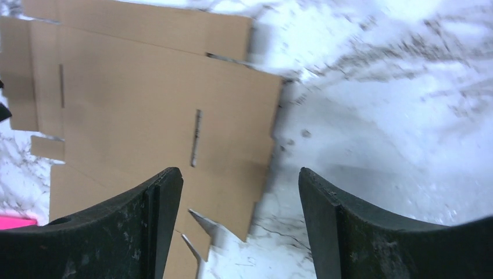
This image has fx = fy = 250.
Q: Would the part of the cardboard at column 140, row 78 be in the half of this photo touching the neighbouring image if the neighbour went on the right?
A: No
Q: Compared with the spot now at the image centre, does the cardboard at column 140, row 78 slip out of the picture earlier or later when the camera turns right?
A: Earlier
